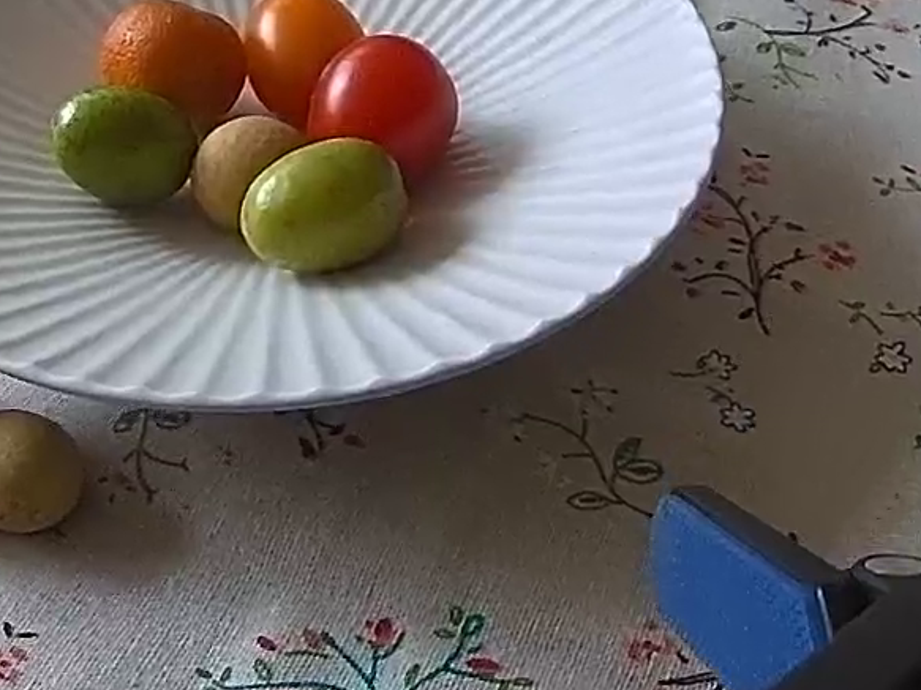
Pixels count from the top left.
Suppose the picture is reflected across a vertical line. Would the beige round fruit at pixel x=16, y=468 then sit to the left or right of the green fruit at pixel x=332, y=204? Answer: Right.
An arrow drawn on the photo from the beige round fruit at pixel x=16, y=468 to the green fruit at pixel x=332, y=204 points which way horizontally, left or right? Answer: Right.
